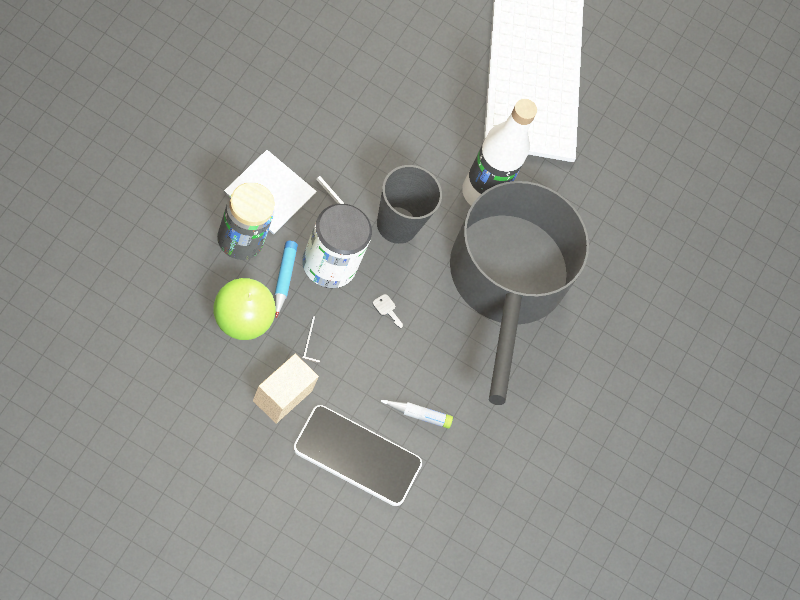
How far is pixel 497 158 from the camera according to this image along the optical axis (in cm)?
312.6

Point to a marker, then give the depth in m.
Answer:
(285, 274), 3.126 m

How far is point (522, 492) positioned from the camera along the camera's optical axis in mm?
3083

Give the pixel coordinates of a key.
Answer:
(386, 308)

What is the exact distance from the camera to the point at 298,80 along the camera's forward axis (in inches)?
128.96

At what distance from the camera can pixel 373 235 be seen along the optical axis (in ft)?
10.490

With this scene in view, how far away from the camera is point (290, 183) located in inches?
125.96

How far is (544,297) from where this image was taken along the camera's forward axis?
3.111 meters

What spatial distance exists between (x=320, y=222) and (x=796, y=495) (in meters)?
0.733

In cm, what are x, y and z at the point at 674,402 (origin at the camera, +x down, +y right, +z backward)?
(13.7, 36.8, -318.5)

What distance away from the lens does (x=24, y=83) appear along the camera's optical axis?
3.185 meters

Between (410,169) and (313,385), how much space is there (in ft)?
1.057

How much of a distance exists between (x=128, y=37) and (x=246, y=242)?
1.210 ft

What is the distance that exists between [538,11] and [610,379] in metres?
0.564

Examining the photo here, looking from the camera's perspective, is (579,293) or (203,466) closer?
(203,466)

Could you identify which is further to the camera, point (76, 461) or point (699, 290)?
point (699, 290)

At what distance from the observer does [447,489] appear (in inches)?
120.57

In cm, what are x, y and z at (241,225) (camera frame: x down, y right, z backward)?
(-9.6, -20.4, -305.4)
